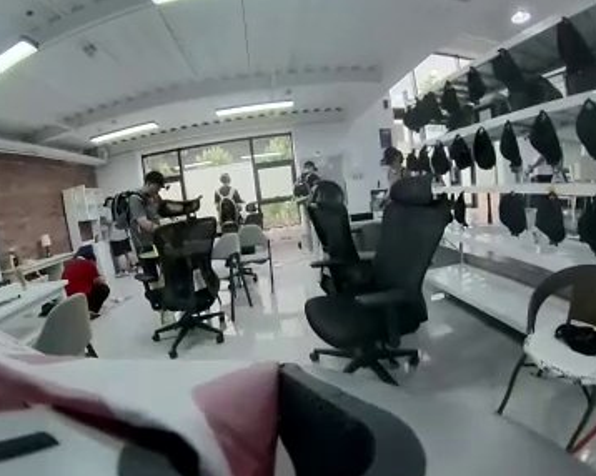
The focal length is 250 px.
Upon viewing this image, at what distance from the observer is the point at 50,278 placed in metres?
2.887

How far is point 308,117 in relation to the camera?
4755 mm

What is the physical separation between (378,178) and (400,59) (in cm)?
252.2

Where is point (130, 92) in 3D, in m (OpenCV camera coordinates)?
(-2.315, -2.069, 2.834)

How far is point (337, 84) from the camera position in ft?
11.436

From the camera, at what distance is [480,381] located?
115.2cm

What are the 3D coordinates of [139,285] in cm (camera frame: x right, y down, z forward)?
(-260.7, 77.7, 365.3)

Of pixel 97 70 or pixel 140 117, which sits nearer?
pixel 97 70

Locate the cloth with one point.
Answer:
[20,366]

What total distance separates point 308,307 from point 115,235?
4730 mm

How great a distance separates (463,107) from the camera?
1.681 meters

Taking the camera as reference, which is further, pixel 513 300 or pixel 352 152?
pixel 352 152

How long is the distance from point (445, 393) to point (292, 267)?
2.917m

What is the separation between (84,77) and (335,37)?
9.869 feet

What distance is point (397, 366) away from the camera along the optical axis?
1.426 m

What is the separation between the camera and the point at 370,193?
517.2cm

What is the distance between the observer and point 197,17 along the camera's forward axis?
1.809 m

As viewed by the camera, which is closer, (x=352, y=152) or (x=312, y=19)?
(x=312, y=19)
